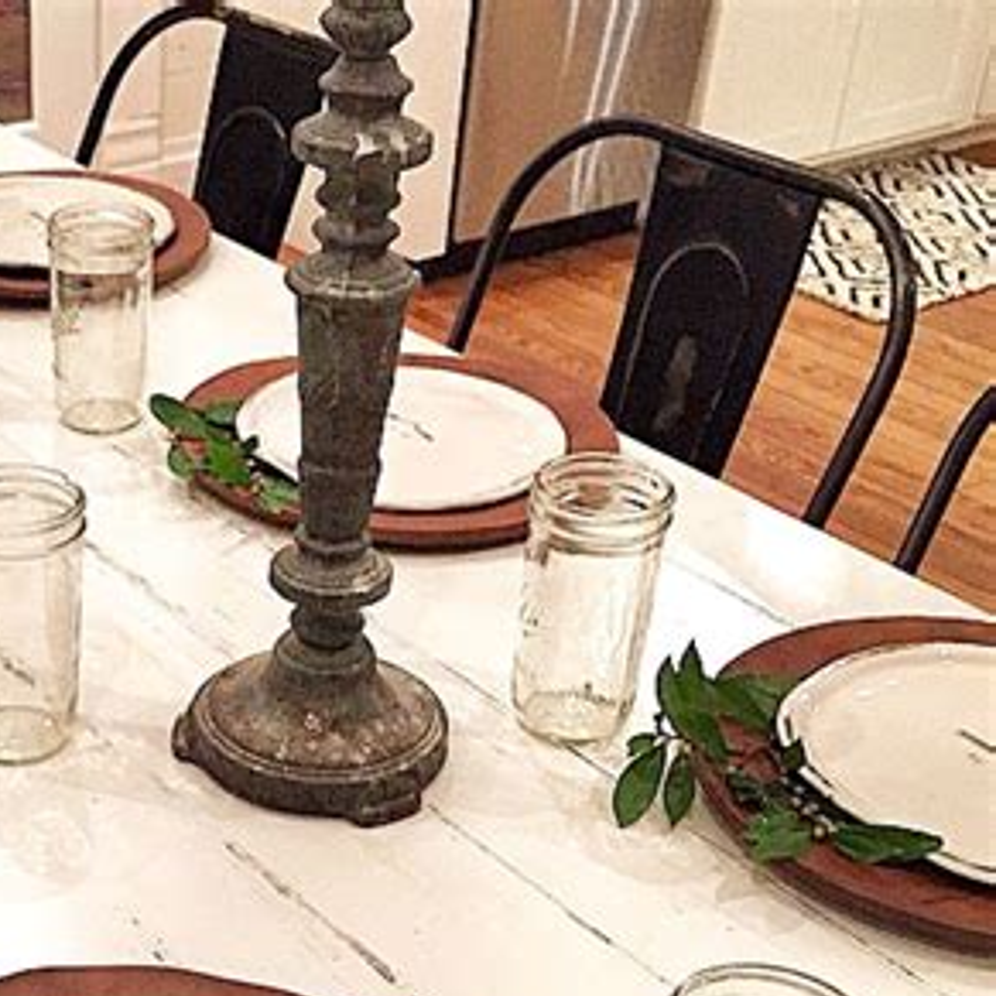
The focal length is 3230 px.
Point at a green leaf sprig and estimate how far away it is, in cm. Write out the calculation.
Location: (747, 768)
Edge pixels: (655, 717), (915, 860)
Apparent span = √((915 − 655)² + (860 − 717)²) = 297 px
Real span ≈ 15.9 cm
Distance from the camera = focal length × real span ÷ apparent span = 3230 × 15.9 ÷ 297 = 172.9 cm
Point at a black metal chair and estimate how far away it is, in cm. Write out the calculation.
Location: (713, 292)
Edge pixels: (542, 152), (874, 426)
Apparent span = √((874 − 542)² + (426 − 152)²) = 430 px
Real span ≈ 32.8 cm
Distance from the camera = focal length × real span ÷ apparent span = 3230 × 32.8 ÷ 430 = 246.4 cm
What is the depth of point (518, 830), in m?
1.729
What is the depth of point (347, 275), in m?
1.631
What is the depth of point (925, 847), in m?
1.634
